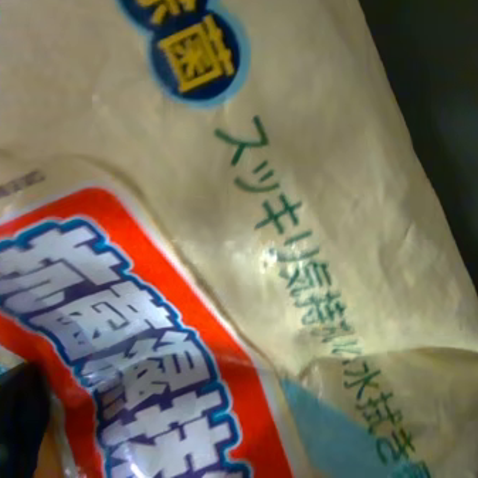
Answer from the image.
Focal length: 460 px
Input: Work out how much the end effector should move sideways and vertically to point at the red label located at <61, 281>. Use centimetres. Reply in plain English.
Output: The lateral and vertical move bringing the gripper in line with the red label located at <61, 281> is 3.6 centimetres to the left and 2.9 centimetres up.
